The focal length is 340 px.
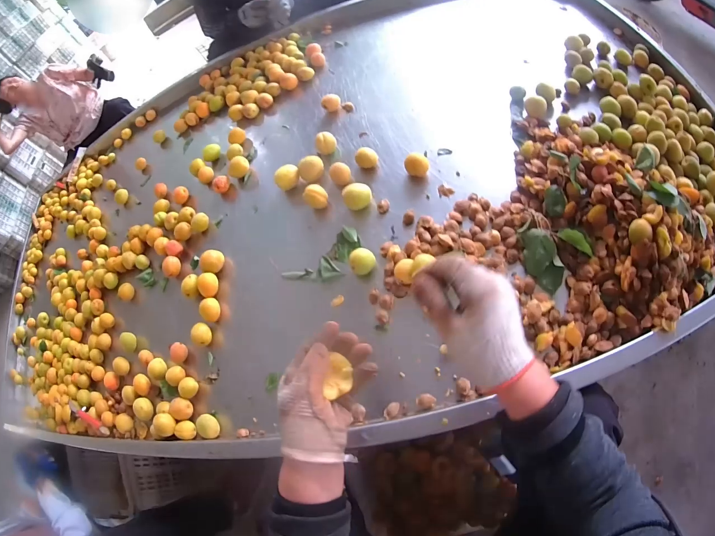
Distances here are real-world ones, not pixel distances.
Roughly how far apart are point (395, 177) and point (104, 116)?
4.819ft

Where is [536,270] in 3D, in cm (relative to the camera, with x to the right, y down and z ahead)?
(24.5, 0.3, 42.4)

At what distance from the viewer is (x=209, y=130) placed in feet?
2.560

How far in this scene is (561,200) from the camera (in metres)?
0.435

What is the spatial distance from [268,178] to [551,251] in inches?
20.50

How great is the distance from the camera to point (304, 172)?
0.577 m

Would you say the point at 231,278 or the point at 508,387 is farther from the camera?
the point at 231,278

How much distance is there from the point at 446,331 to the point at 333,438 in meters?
0.141

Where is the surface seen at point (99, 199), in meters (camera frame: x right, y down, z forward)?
(-0.792, -0.217, 0.827)

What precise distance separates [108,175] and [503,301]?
44.84 inches

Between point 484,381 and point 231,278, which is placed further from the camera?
point 231,278

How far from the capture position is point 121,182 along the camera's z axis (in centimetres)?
82.3

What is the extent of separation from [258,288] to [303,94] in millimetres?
481

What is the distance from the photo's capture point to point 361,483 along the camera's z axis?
551 millimetres

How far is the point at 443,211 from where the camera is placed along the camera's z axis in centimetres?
50.7

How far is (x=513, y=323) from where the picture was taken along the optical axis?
26.6cm

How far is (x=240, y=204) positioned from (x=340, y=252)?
0.841 ft

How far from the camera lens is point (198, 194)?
69.3cm

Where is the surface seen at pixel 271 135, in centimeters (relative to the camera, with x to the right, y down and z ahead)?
(-18.2, -28.7, 68.8)

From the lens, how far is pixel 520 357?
0.847 feet
